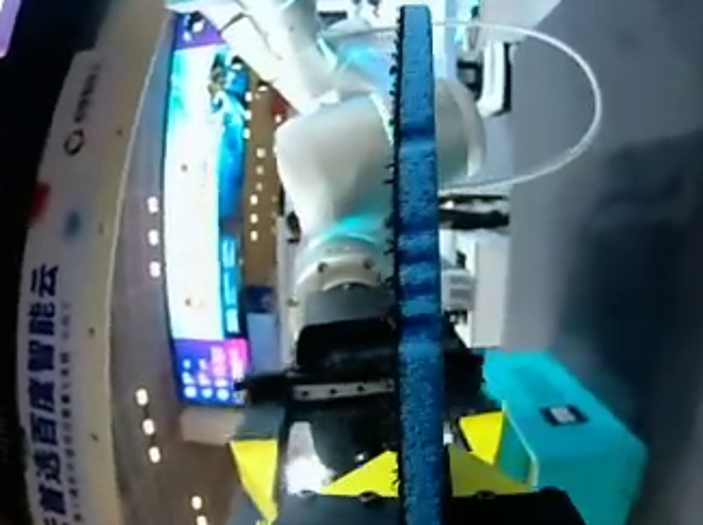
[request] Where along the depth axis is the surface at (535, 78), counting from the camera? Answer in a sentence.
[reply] The image puts the surface at (535, 78) at a depth of 32.6 in.
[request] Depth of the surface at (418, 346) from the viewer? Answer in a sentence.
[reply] From the viewpoint of this photo, the surface at (418, 346) is 2.8 in away.
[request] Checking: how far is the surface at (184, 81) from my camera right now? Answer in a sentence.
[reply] The image puts the surface at (184, 81) at a depth of 253.2 in.
